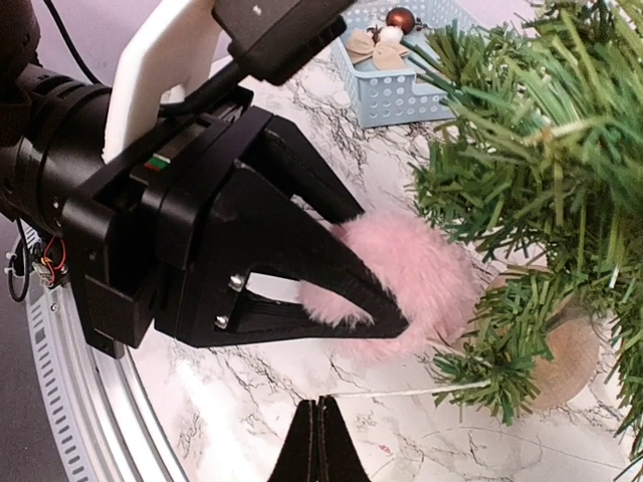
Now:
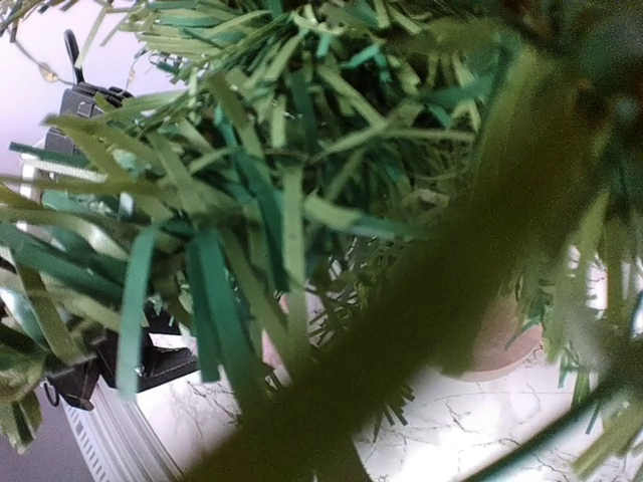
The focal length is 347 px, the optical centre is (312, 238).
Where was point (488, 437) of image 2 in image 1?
[493, 473]
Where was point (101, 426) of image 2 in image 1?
[69, 342]
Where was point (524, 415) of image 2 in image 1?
[527, 461]
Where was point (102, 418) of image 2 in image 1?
[73, 333]
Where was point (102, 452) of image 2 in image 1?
[62, 369]
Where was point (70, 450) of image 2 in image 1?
[21, 355]
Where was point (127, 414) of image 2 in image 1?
hidden
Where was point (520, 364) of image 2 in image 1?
[538, 416]
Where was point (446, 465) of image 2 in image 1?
out of view
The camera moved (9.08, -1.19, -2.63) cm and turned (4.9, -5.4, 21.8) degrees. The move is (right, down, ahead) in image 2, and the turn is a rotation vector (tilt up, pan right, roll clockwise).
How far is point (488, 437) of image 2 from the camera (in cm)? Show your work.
Match in image 1: (493, 473)
Lens distortion: too large to triangulate
Depth ≈ 19.1 cm
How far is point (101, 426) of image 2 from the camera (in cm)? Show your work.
Match in image 1: (69, 342)
Lens distortion: too large to triangulate
Depth ≈ 32.3 cm
